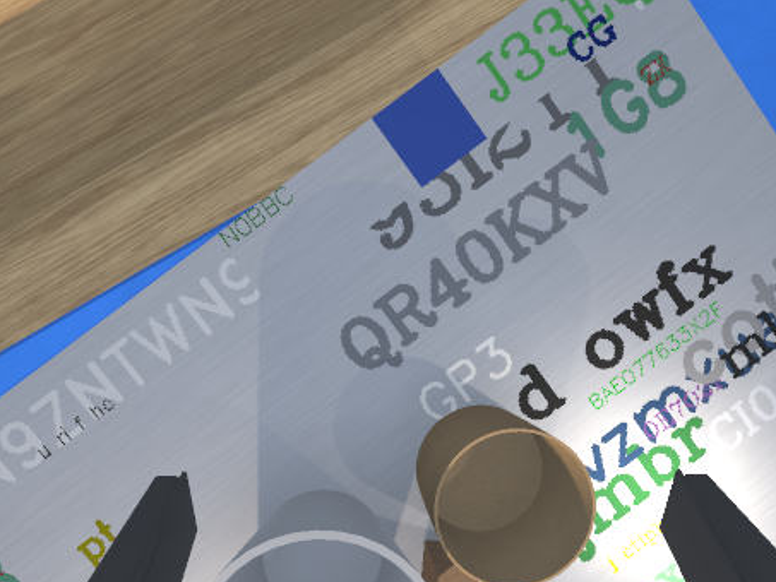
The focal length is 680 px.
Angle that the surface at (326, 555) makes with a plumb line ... 90°
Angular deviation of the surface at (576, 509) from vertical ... 0°
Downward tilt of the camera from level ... 85°
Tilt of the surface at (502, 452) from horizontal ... 0°
